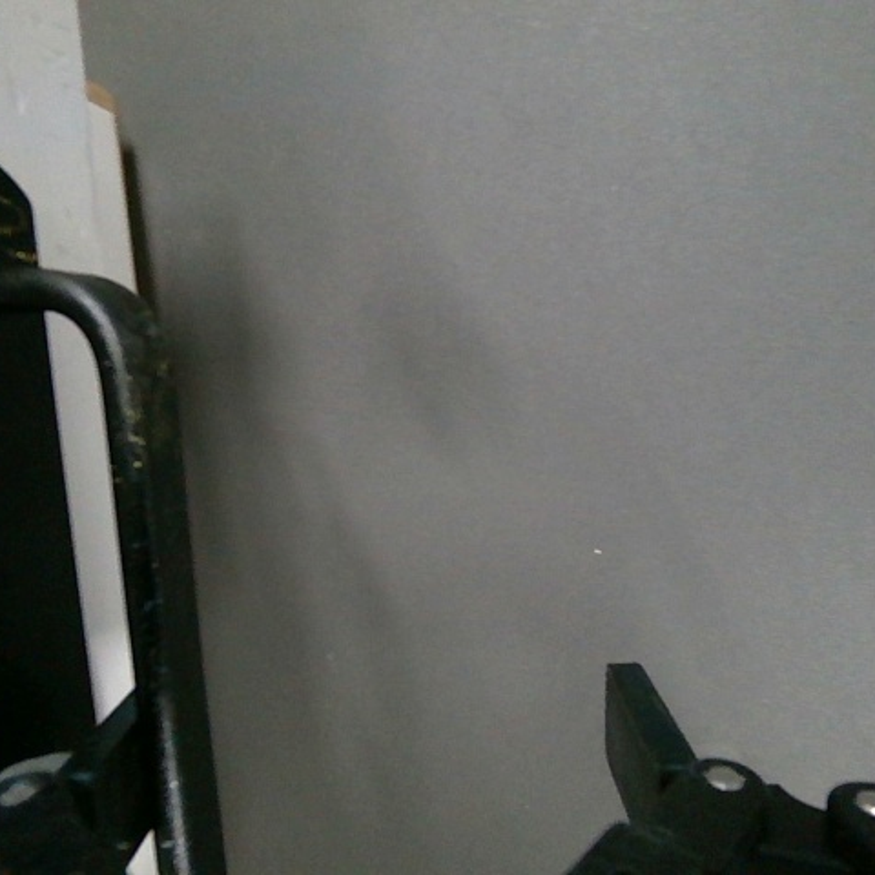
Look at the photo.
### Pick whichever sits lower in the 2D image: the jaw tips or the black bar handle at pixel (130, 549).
the jaw tips

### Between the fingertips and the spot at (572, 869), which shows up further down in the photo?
the spot at (572, 869)

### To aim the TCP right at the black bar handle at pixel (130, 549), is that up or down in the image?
up

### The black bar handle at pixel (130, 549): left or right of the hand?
left

